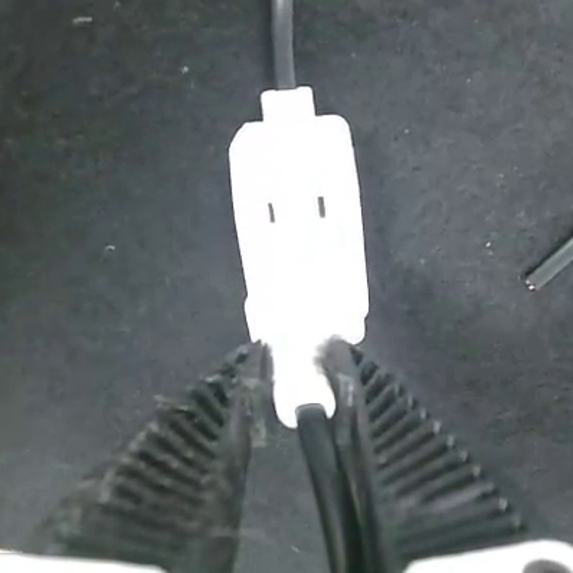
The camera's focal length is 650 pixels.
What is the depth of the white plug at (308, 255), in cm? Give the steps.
Physical size ≈ 2.7 cm
Endpoints: (242, 263), (363, 249)
Apparent size = sqrt((363 - 242)^2 + (263 - 249)^2) = 122 px
Depth = focal length * physical size / apparent size = 650 * 2.7 / 122 = 14.4 cm
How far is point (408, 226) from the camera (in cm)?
17.1
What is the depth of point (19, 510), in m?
0.205
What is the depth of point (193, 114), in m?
0.158
